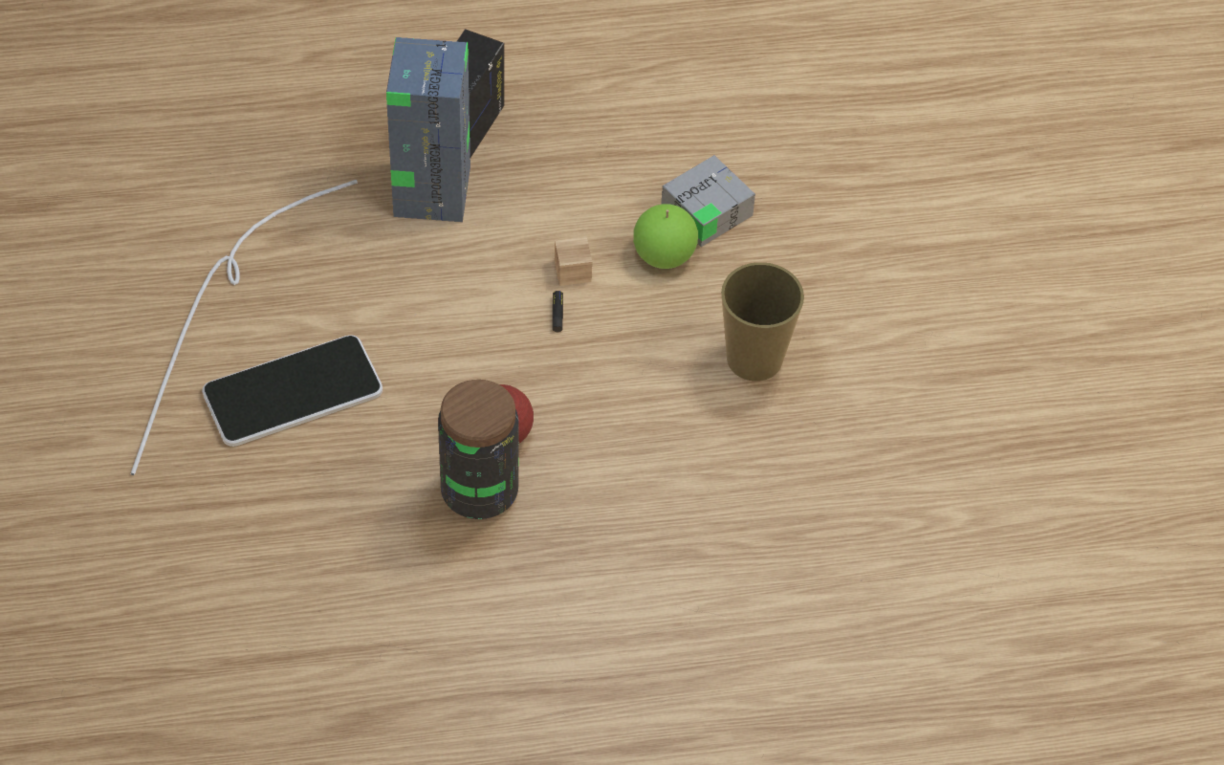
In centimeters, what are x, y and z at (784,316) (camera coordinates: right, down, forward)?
(16.5, -6.3, 249.1)

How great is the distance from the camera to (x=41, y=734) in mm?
2258

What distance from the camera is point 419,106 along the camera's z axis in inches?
97.34

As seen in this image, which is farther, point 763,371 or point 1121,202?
point 1121,202

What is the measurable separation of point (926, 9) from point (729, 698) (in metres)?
0.88

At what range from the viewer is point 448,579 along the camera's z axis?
7.751ft

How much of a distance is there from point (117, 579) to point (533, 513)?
38.3cm

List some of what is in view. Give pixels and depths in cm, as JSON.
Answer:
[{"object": "cup", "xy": [759, 317], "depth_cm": 251.2}, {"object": "box", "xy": [710, 198], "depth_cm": 259.1}]

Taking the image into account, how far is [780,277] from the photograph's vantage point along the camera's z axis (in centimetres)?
246.5

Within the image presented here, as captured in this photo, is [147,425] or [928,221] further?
[928,221]

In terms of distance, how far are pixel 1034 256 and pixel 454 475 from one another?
0.66 metres

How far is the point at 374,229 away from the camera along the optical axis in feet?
8.53

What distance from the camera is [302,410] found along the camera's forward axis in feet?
8.06

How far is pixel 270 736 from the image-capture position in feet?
7.43

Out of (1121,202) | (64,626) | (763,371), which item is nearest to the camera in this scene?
(64,626)

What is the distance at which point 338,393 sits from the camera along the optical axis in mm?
2471

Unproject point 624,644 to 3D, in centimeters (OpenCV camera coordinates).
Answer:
(1.2, 23.4, 232.9)

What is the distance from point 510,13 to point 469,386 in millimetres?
603
